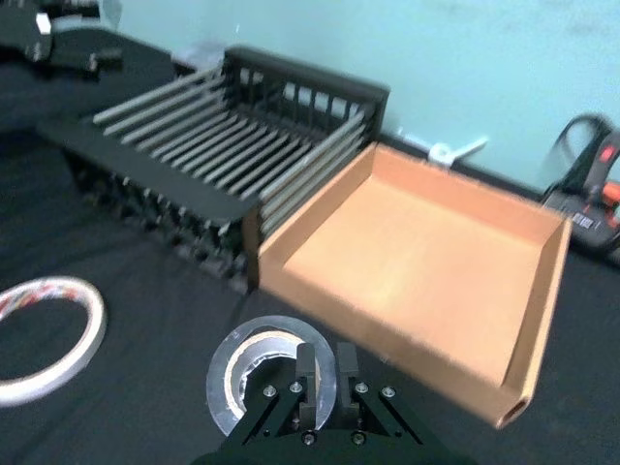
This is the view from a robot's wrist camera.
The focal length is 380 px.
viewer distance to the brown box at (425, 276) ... 33.0 centimetres.
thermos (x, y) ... Thermos not visible.
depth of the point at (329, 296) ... 26.5 centimetres.
